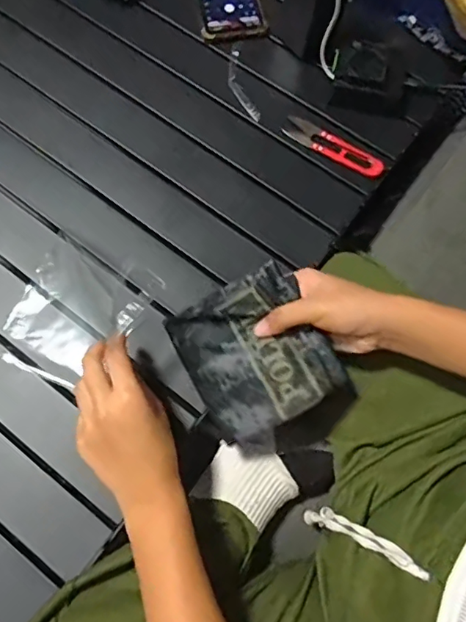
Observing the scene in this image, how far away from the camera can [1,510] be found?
43.6cm

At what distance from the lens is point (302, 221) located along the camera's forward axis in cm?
54.5

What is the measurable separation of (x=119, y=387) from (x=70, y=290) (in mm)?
155

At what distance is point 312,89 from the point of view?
1.920 ft

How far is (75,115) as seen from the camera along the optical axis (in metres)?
0.563

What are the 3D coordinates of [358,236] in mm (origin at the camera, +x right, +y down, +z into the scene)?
(158, -96, 656)

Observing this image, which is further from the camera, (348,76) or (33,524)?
(348,76)

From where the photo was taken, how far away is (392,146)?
0.584 metres

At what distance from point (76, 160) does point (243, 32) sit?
0.836 ft

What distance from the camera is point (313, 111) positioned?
586 mm

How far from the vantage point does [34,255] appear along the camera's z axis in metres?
0.510

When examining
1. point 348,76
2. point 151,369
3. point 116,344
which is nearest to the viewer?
point 116,344

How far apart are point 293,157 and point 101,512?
407 mm

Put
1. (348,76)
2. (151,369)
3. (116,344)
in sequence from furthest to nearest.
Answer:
(348,76), (151,369), (116,344)

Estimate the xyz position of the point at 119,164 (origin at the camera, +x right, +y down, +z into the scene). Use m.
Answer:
(-0.124, -0.161, 0.550)

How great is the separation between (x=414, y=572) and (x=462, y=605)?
0.120ft

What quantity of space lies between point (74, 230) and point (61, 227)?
0.048 ft

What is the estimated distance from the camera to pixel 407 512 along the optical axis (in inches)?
15.95

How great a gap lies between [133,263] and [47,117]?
0.679ft

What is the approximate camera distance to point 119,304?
0.500 meters

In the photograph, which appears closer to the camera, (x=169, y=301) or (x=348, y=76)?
(x=169, y=301)

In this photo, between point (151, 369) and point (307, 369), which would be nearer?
point (307, 369)

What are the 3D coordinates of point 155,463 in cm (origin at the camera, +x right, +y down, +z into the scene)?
(-5.7, 11.1, 37.9)
